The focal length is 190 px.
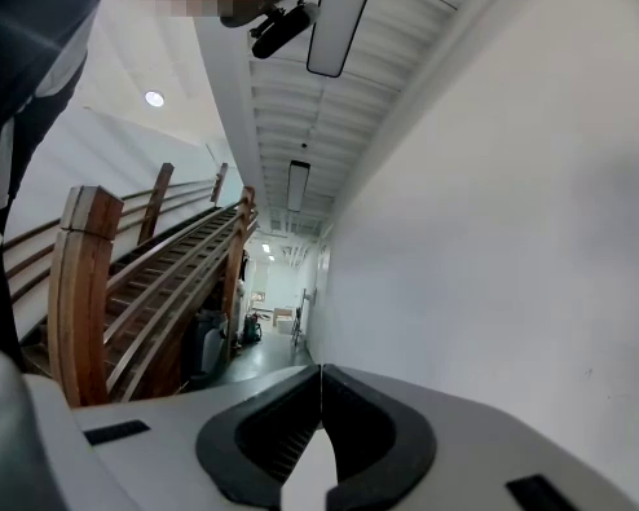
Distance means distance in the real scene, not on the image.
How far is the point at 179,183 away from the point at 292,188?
2.323 metres

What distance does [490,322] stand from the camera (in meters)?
0.413

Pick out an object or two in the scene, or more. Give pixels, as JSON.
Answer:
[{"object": "wooden staircase", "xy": [154, 283]}, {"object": "white wall", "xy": [530, 206]}]

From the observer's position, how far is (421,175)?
0.876 meters

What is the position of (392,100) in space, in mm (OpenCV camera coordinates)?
(548, -1206, 1260)

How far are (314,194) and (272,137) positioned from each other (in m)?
1.269

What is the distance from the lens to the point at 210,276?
78.59 inches

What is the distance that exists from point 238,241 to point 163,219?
1.517 meters

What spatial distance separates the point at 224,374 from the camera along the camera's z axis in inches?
76.37

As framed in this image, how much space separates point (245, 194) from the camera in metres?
2.545

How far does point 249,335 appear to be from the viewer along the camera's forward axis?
316.4cm

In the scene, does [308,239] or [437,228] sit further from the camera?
[308,239]

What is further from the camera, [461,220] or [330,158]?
[330,158]

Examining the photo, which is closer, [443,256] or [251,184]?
[443,256]

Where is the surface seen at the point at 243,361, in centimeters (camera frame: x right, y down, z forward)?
(-106.5, 145.9, 240.5)

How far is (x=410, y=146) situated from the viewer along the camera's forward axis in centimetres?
99.7

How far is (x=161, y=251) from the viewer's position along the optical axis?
0.965m

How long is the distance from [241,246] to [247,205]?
570 millimetres
